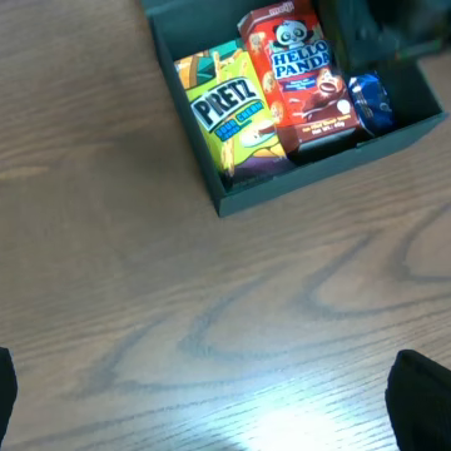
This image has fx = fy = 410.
In camera terms, does the TCP go up or down to point at the yellow snack pack?
(A) up (B) down
A
Which side would I find the yellow snack pack on relative to my fingers, left or right?
(A) right (B) left
A
Along the tool's pointing axis, how far past the tip is the yellow snack pack?
(A) 28.4 inches (B) 13.6 inches
B
